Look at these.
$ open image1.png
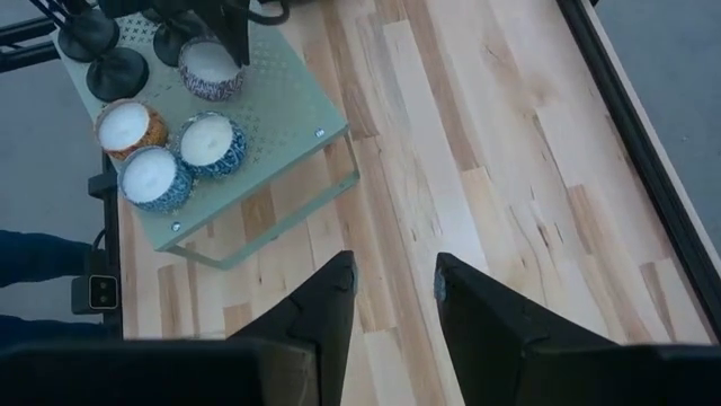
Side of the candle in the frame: left.
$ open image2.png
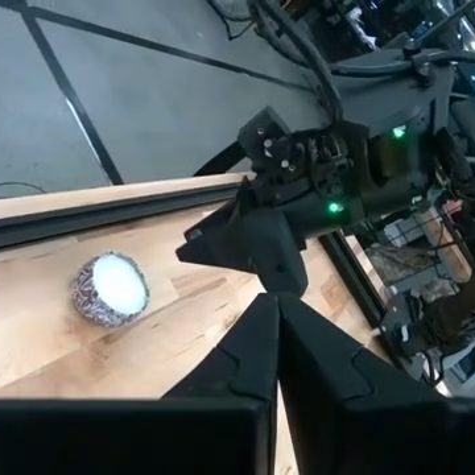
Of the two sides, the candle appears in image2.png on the left.
